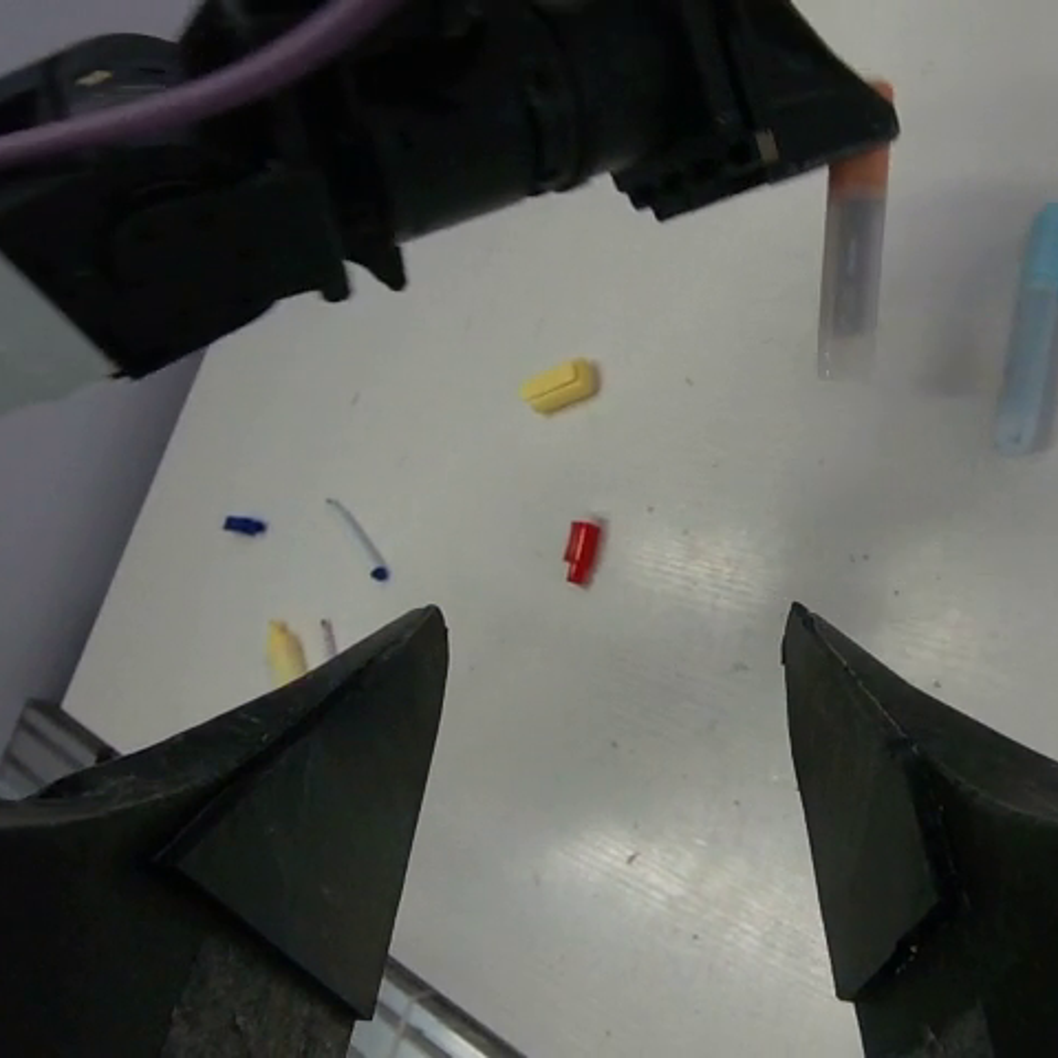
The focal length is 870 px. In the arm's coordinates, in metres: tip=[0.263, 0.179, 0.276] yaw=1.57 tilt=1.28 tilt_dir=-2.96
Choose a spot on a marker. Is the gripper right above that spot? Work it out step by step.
Marker: at (1052, 265)
Spot straight below the gripper: (958, 756)
Error right in the picture ≈ 0.071 m
Error up in the picture ≈ 0.207 m
Picture right, in the arm's axes = (cos(yaw), sin(yaw)) = (cos(1.57), sin(1.57)) = (0.001, 1.000)
Picture up, in the arm's axes = (-sin(yaw), cos(yaw)) = (-1.000, 0.001)
Move = error right × picture right + error up × picture up = 0.071 × (0.001, 1.000) + 0.207 × (-1.000, 0.001) = (-0.207, 0.071) m
Target = tip + move = (0.263, 0.179) + (-0.207, 0.071) = (0.056, 0.250) m
Distance to move = √((-0.207)² + 0.071²) = 0.219 m
Lined up (within 0.02 m)? 0.219 ≥ 0.02, so no
